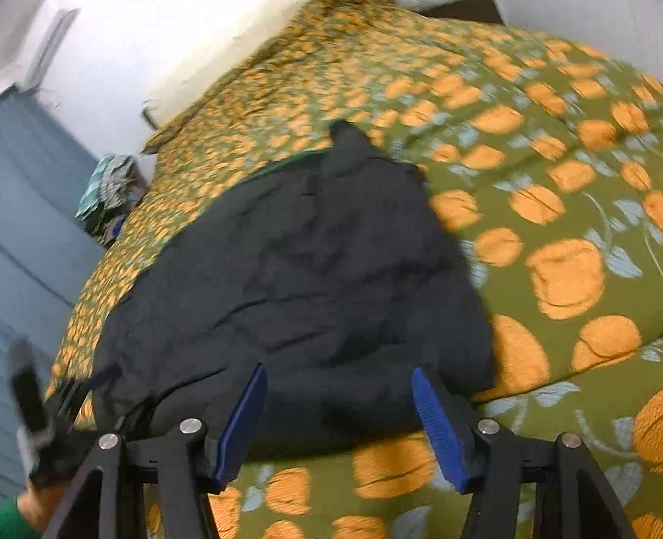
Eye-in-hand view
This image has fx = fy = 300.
the bed cover located at x=587, y=267 observed depth (cm): 12
estimated depth of point x=272, y=466 (cm): 17
foreground pick, point x=103, y=148 vs point x=492, y=344: point x=492, y=344
the cream pillow located at x=256, y=32 distance from lens (cm): 115
depth at point x=549, y=263 (cm): 14
